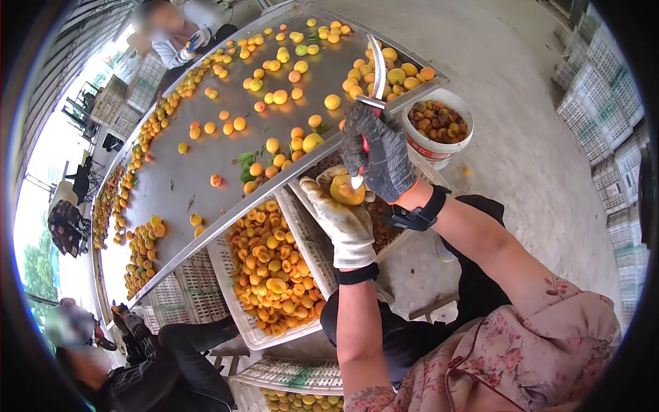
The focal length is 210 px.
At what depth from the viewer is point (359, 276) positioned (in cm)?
28.5

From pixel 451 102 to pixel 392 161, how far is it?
65.8cm

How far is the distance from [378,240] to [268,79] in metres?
0.73

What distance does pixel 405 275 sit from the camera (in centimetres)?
73.1

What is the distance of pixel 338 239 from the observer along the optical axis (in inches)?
11.21

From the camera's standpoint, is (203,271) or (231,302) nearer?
(231,302)

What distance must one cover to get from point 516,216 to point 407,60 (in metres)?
0.78

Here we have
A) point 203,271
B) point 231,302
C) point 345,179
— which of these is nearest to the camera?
point 345,179

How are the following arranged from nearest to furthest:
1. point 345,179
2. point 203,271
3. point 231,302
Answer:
point 345,179 → point 231,302 → point 203,271

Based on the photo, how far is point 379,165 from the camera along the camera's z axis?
227 millimetres

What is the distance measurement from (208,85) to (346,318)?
1084 millimetres

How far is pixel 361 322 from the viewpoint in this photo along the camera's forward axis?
278 millimetres

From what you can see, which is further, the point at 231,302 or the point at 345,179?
the point at 231,302

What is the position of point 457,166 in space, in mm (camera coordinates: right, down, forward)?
(534, -126, 797)

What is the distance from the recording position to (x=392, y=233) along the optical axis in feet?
2.40

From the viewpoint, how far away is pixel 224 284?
1.977ft

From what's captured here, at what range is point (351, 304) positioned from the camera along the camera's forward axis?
280 mm

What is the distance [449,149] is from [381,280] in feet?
1.77

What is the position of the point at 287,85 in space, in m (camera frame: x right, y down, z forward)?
(-0.169, -0.395, 0.671)

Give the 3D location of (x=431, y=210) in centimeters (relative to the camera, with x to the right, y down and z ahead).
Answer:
(12.4, 1.8, 24.9)

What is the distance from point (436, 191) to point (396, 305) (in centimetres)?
64.4

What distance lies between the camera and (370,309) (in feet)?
0.95
